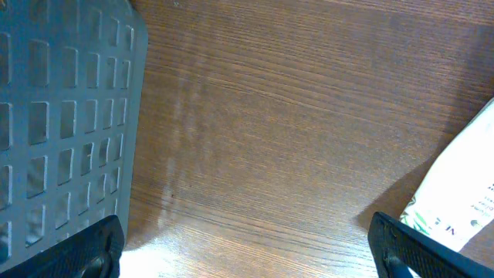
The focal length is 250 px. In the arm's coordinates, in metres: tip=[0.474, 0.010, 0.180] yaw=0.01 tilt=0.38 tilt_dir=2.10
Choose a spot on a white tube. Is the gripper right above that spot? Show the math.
White tube: at (448, 211)
Going straight down, the gripper lands at: (279, 148)
Error right in the picture ≈ 0.173 m
Error up in the picture ≈ -0.058 m
Picture right, in the arm's axes = (cos(yaw), sin(yaw)) = (cos(0.01), sin(0.01)) = (1.000, 0.010)
Picture up, in the arm's axes = (-sin(yaw), cos(yaw)) = (-0.010, 1.000)
Move = error right × picture right + error up × picture up = 0.173 × (1.000, 0.010) + (-0.058) × (-0.010, 1.000) = (0.174, -0.056) m
New position = tip + move = (0.474, 0.010) + (0.174, -0.056) = (0.648, -0.046) m
Length of the move = √(0.174² + (-0.056)²) = 0.183 m
Lined up (within 0.02 m)? 0.183 ≥ 0.02, so no
